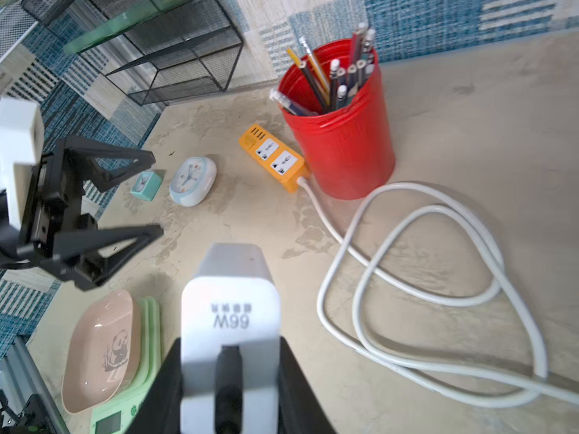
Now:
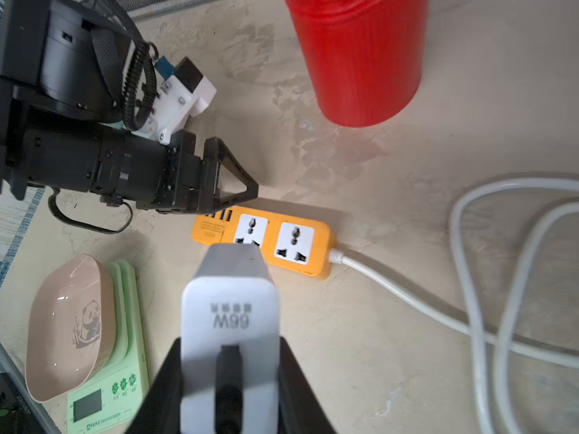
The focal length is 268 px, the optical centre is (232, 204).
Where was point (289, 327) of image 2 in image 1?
hidden
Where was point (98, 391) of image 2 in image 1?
[118, 413]
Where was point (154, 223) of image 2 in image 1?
[179, 267]
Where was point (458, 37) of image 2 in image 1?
[424, 135]
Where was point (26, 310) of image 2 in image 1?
[62, 338]
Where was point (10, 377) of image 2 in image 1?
[41, 399]
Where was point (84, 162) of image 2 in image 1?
moved
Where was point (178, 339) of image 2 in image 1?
on the gripper
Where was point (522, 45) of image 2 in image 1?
[470, 146]
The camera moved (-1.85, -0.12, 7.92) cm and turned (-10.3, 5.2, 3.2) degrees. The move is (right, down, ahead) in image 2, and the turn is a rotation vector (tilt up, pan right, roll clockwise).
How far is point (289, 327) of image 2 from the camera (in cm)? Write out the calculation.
Match in image 1: hidden, so can't triangulate
Depth by eye ≈ 27.1 cm
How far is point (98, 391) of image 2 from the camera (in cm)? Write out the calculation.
Match in image 1: (118, 413)
Lens distortion: small, but non-square pixels can throw off triangulation
Depth by eye ≈ 33.5 cm
